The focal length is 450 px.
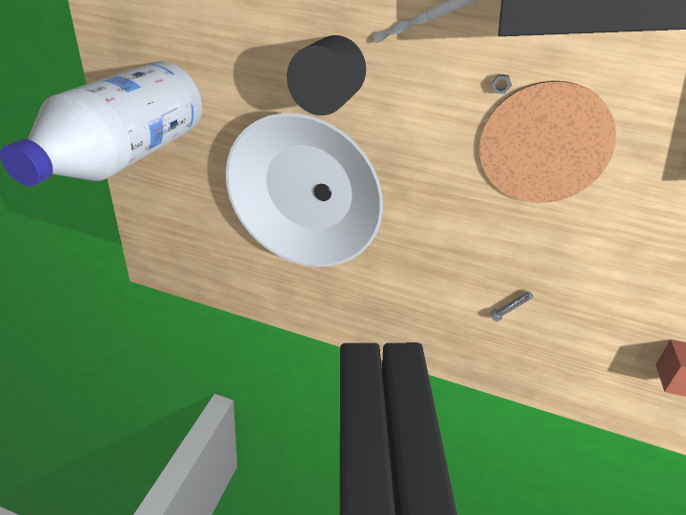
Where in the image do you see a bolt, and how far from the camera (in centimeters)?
(511,306), 45.5 centimeters

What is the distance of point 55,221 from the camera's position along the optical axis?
66.77 inches

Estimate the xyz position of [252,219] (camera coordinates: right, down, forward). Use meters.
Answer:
(-0.096, -0.040, 0.483)

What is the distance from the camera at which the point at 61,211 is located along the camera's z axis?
1.654 metres

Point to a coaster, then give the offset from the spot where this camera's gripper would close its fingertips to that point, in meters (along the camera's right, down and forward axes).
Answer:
[547,141], offset (0.154, -0.123, 0.240)

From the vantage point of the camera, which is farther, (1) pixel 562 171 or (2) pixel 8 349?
(2) pixel 8 349

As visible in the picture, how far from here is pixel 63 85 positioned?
1.344 meters

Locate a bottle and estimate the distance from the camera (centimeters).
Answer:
(106, 125), 34.1 centimeters

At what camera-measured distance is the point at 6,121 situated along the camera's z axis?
4.900 feet

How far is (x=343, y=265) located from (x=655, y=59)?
1.055ft

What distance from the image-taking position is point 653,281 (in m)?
0.407

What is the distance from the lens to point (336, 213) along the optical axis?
463 millimetres

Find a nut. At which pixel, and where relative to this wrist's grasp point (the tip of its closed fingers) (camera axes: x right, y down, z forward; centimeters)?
[506,88], offset (11.6, -16.0, 22.5)

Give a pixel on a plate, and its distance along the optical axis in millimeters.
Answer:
(287, 184), 462 millimeters

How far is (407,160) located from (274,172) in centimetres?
13.5

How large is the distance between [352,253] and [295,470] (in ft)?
6.554

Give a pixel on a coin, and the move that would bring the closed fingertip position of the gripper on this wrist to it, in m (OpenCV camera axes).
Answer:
(322,192), offset (-0.031, -0.095, 0.326)

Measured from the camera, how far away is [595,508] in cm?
166.5

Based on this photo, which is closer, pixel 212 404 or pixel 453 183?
pixel 453 183

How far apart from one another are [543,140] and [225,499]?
277.9 centimetres

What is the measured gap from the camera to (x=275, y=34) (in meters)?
0.388

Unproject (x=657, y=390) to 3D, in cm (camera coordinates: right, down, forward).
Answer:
(32.4, 13.7, 46.8)
